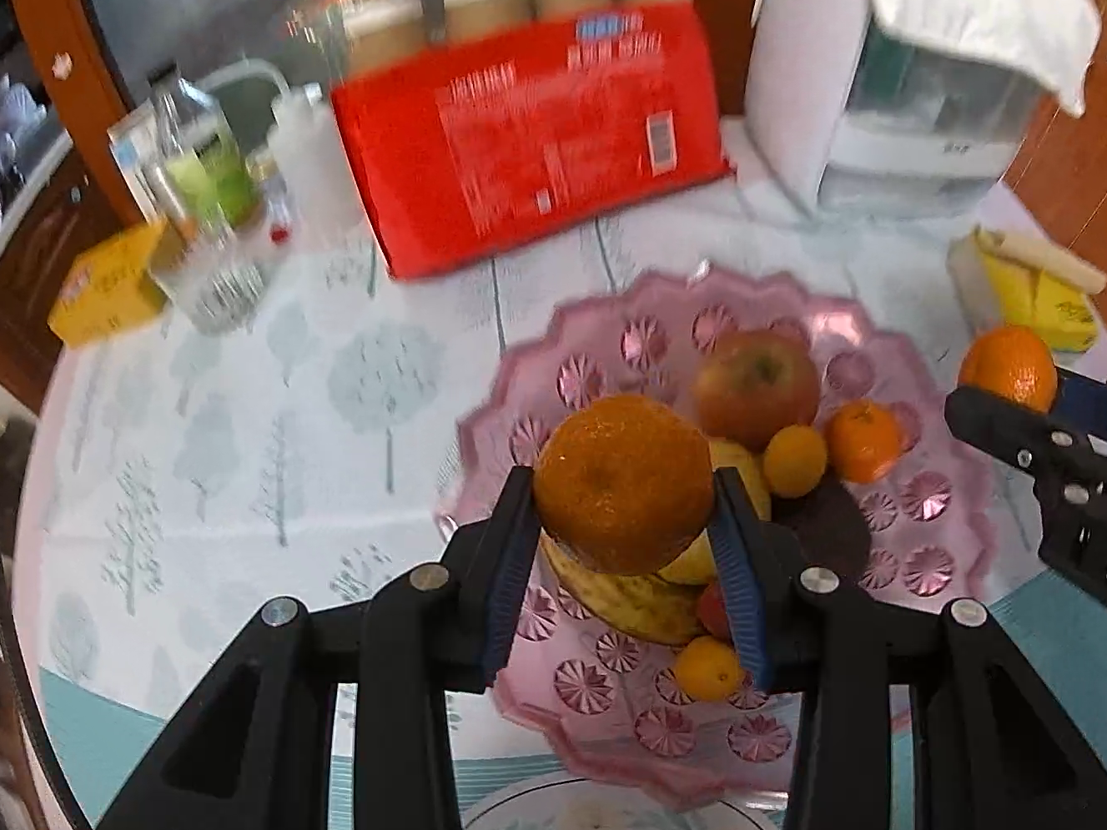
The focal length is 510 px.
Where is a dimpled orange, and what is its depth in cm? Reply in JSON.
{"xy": [626, 470], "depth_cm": 9.9}
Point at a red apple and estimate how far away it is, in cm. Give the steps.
Pixel: (755, 384)
Edge pixels: (700, 368), (816, 411)
Apparent size = sqrt((816 - 700)**2 + (411 - 368)**2) = 124 px
Physical size ~ 6.3 cm
Distance = focal length * physical size / apparent size = 510 * 6.3 / 124 = 25.9 cm
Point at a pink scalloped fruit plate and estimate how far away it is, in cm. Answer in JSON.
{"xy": [602, 696], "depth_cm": 18.8}
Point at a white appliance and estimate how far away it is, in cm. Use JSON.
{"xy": [913, 37], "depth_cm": 22.2}
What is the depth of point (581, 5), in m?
0.29
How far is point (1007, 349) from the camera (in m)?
0.13
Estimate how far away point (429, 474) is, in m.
0.29
